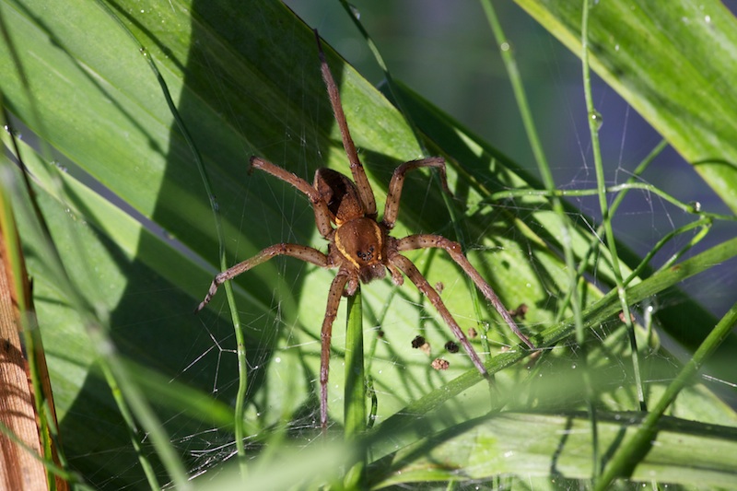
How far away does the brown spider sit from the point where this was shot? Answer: 123 mm.
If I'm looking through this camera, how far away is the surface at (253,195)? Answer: 113 mm.
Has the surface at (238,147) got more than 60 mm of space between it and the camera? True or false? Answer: True.
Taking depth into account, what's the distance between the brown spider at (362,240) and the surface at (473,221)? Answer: 18 mm.
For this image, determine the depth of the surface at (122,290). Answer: 112 mm.
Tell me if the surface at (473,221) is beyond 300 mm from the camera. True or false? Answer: False.
